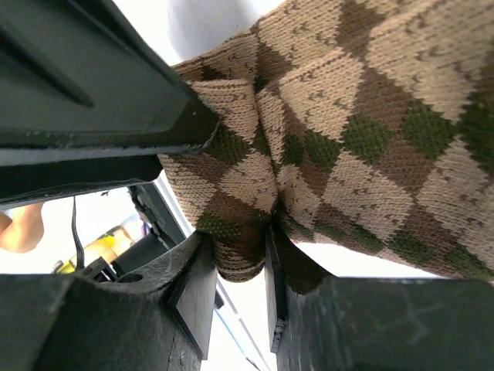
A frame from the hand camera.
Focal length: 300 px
In which lateral direction, left or right, does the fabric at <353, 104> sit relative to the gripper?
=> My answer: right.
what is distance of the fabric at <353, 104> to the camera
=> About 7.4 cm.
